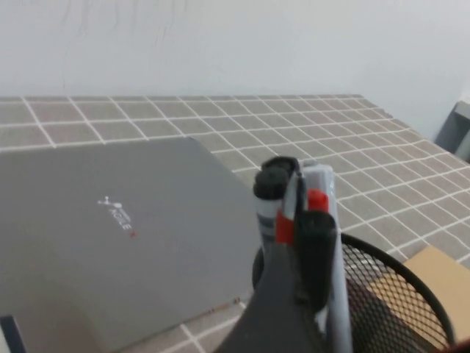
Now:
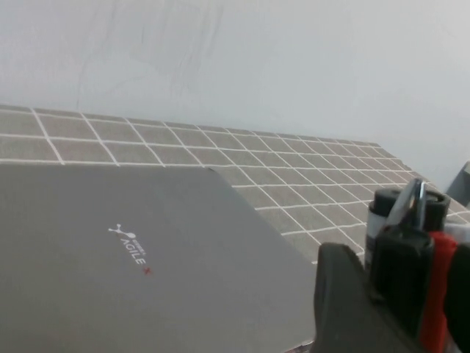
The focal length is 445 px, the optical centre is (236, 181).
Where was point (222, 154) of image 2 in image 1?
[203, 122]
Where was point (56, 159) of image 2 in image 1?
[48, 143]
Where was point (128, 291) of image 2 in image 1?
[116, 251]
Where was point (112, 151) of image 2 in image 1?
[99, 130]
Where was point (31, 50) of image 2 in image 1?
[14, 44]
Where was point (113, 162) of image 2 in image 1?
[100, 140]
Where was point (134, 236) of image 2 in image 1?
[120, 206]
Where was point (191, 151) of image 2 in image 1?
[173, 122]
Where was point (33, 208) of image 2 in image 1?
[31, 189]
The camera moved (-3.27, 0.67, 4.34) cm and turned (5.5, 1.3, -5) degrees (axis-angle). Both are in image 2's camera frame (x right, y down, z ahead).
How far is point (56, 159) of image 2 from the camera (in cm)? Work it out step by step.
Match in image 1: (48, 143)
Lens distortion: small
With the camera's turn undone = (48, 143) rotated by (-5.5, -1.3, 5) degrees = (39, 169)
Disparity in x = 39 - 56 = -17 px
Pixels from centre = 39 - 236 = -197 px
Depth = (focal length * move right - pixels from centre * move ahead) / disparity = (445 * (-3.27) - (-197) * 4.34) / (-17) = (-1455.15 - (-854.98)) / (-17) = -600.17 / (-17) = 35.3 cm
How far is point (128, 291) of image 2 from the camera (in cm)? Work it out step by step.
Match in image 1: (116, 251)
Lens distortion: small
With the camera's turn undone = (116, 251) rotated by (-5.5, -1.3, 5) degrees = (95, 285)
Disparity in x = 95 - 128 = -33 px
Pixels from centre = 95 - 236 = -141 px
Depth = (focal length * move right - pixels from centre * move ahead) / disparity = (445 * (-3.27) - (-141) * 4.34) / (-33) = (-1455.15 - (-611.94)) / (-33) = -843.21 / (-33) = 25.6 cm
